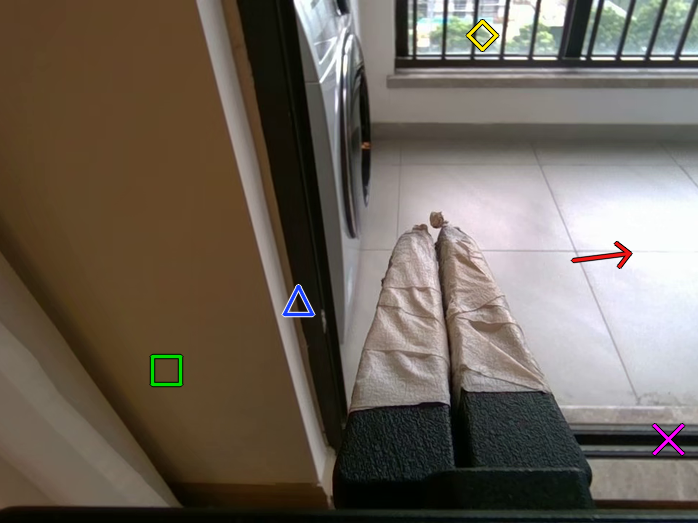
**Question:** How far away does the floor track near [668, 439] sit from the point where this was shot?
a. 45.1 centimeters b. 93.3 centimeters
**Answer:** b.

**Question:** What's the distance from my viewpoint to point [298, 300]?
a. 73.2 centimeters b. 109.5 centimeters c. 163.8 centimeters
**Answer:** a.

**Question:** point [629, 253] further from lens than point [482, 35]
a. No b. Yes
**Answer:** a.

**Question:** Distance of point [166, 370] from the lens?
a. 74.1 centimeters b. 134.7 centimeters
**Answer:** a.

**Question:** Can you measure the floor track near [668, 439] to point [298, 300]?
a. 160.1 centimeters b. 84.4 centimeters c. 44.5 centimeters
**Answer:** b.

